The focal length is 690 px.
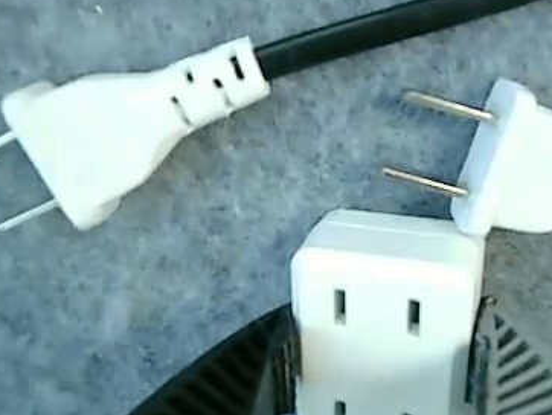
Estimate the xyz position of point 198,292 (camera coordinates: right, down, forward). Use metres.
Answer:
(-0.017, 0.019, 0.153)

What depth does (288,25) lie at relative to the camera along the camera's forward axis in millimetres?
130

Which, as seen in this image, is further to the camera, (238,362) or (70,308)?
(70,308)

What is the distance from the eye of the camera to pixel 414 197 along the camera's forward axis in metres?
0.137

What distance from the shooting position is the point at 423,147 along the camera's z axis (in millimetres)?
132

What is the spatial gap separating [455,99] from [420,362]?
1.93 inches

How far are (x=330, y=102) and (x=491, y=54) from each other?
0.031m

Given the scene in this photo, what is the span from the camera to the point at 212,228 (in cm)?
14.6

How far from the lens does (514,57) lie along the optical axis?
12.2 centimetres

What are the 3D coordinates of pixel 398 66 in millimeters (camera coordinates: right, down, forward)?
(23, -26, 128)

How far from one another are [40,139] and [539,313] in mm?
103

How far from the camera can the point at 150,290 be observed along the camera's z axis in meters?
0.155

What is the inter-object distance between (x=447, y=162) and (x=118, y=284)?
3.01 inches

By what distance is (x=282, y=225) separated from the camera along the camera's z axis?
0.143 metres

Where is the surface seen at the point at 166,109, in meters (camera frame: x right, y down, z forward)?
(-0.020, -0.018, 0.131)

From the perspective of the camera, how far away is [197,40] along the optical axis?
0.440ft

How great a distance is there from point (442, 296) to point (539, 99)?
1.64 inches

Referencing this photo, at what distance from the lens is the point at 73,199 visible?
138 mm

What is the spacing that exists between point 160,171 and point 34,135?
0.024m
